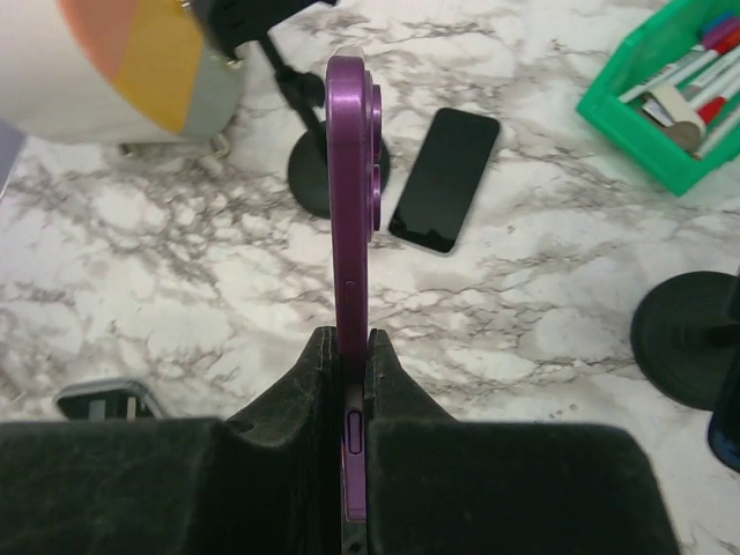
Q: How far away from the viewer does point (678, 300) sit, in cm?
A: 36.7 cm
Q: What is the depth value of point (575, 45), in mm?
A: 452 mm
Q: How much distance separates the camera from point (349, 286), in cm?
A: 10.7 cm
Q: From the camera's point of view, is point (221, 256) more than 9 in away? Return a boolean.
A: true
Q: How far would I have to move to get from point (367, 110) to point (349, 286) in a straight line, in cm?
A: 3.9 cm
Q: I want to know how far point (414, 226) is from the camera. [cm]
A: 44.1 cm
